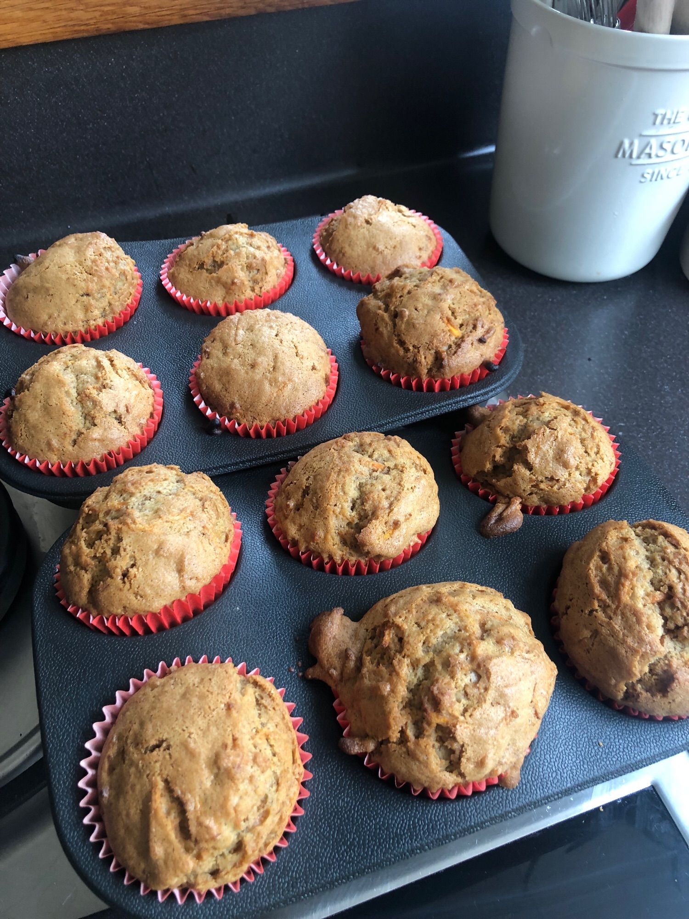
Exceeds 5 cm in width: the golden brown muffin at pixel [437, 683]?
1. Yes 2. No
1
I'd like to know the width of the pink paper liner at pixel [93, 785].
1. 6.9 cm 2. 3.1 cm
1
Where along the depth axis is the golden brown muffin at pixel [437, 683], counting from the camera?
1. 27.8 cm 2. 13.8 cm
1
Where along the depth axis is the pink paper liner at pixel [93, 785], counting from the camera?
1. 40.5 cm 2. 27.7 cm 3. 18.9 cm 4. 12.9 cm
2
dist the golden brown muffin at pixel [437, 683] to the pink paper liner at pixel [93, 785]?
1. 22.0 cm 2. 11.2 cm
2
